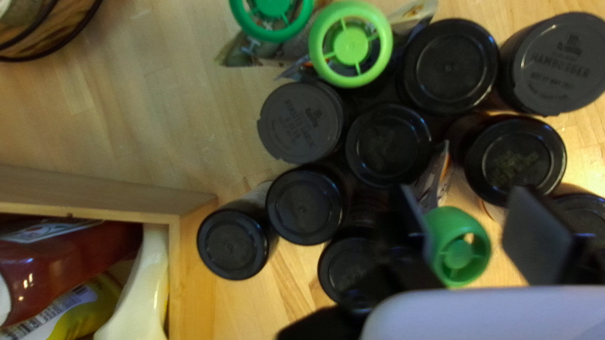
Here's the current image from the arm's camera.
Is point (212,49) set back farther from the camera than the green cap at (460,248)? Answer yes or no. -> yes
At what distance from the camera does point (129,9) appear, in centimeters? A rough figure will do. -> around 31 cm
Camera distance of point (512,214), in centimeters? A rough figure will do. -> around 15 cm
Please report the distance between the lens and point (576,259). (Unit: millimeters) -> around 116 mm
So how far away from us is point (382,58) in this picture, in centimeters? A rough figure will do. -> around 14 cm
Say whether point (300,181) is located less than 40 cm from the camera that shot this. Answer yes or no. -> yes
